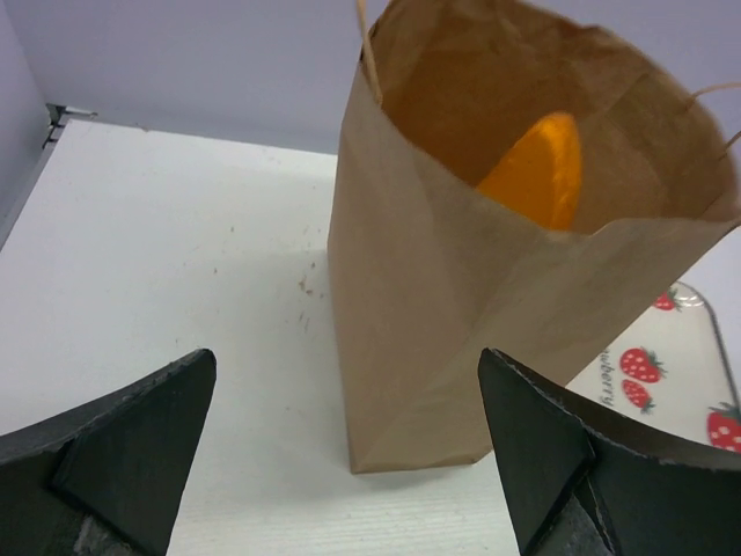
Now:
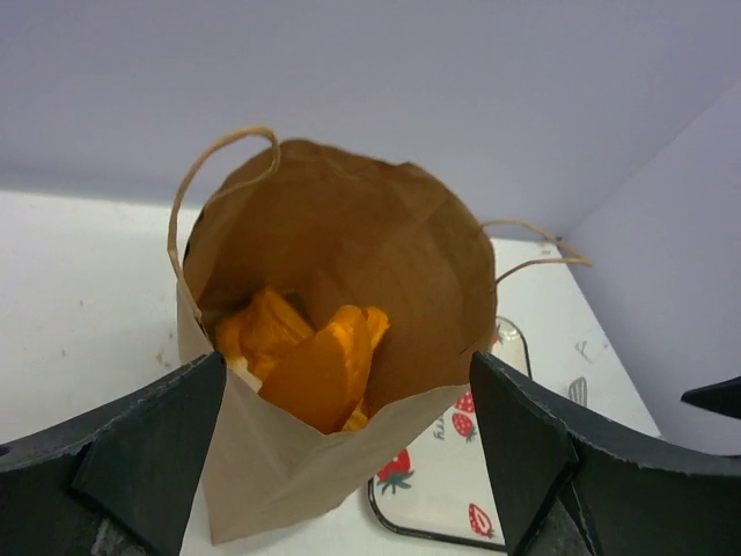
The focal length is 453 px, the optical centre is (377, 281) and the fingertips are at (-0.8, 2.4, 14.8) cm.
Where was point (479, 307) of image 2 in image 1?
[700, 181]
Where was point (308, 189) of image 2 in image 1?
[474, 65]
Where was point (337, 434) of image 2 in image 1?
[559, 237]
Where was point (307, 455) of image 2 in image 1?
[510, 273]
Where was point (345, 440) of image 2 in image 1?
[564, 259]
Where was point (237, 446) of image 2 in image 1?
[396, 309]
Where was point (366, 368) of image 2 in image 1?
[575, 197]
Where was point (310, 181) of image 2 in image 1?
[479, 51]
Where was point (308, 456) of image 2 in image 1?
[511, 277]
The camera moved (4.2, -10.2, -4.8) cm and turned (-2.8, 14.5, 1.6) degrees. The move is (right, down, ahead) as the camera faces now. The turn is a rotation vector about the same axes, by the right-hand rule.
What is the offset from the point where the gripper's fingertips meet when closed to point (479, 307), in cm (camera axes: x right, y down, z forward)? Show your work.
Same point in image 1: (700, 181)
Lens distortion: small
With the camera's turn undone = (700, 181) rotated by (2.8, -14.5, -1.6) degrees = (551, 165)
Disparity in y = 165 − 307 = -142 px
Pixels from centre = 165 − 281 = -116 px
Depth = (focal length × move down − pixels from centre × move ahead) / disparity = (453 × (-10.2) − (-116) × (-4.8)) / (-142) = (-4620.6 − 556.8) / (-142) = -5177.4 / (-142) = 36.5 cm
Right of the camera = (x − centre x) × depth / focal length = (479 − 377) × 36.5 / 453 = 8.2 cm
Down from the camera = (y − centre y) × depth / focal length = (307 − 281) × 36.5 / 453 = 2.1 cm
Offset = (right, down, depth) − fingertips = (8.2, 2.1, 36.5) − (-0.8, 2.4, 14.8) = (9.0, -0.3, 21.7) cm
Between the fingers? no
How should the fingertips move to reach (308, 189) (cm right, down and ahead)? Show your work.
Same point in image 1: (474, 65)
Lens distortion: small
With the camera's turn undone = (474, 65) rotated by (2.8, -14.5, -1.6) degrees = (352, 41)
Disparity in y = 41 − 189 = -148 px
Pixels from centre = 41 − 281 = -240 px
Depth = (focal length × move down − pixels from centre × move ahead) / disparity = (453 × (-10.2) − (-240) × (-4.8)) / (-148) = (-4620.6 − 1152) / (-148) = -5772.6 / (-148) = 39.0 cm
Right of the camera = (x − centre x) × depth / focal length = (308 − 377) × 39.0 / 453 = -5.9 cm
Down from the camera = (y − centre y) × depth / focal length = (189 − 281) × 39.0 / 453 = -7.9 cm
Offset = (right, down, depth) − fingertips = (-5.9, -7.9, 39.0) − (-0.8, 2.4, 14.8) = (-5.1, -10.3, 24.2) cm
Between the fingers? no
